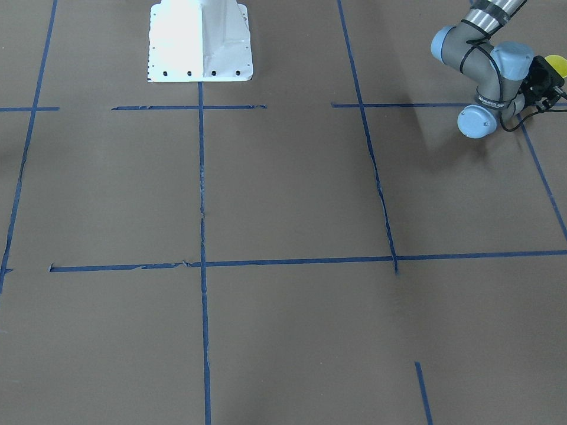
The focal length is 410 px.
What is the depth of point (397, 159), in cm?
96.4
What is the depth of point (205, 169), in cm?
92.2
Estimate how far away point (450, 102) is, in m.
1.034
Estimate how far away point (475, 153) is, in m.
0.974
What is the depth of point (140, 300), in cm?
80.2
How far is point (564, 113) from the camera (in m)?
1.023
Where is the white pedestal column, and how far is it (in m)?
(191, 41), 1.001 m
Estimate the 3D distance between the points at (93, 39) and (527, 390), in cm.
124.5
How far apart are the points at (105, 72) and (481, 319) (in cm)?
101.4
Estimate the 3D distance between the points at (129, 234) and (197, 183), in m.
0.187
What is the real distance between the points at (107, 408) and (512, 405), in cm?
73.7
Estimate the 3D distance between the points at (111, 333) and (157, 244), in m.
0.194
